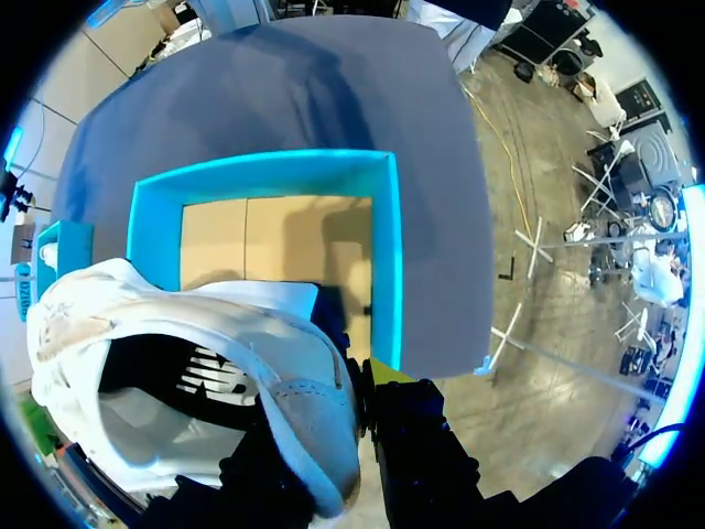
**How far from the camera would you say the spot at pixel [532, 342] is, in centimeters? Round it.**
126 centimeters.

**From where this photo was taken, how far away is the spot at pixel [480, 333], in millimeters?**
390 millimeters.

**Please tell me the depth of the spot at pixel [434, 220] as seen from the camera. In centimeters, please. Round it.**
38 centimeters.

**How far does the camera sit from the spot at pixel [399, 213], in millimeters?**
238 millimeters.

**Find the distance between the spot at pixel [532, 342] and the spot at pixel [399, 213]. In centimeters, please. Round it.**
174 centimeters.

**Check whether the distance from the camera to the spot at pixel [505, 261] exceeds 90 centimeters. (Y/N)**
Y.

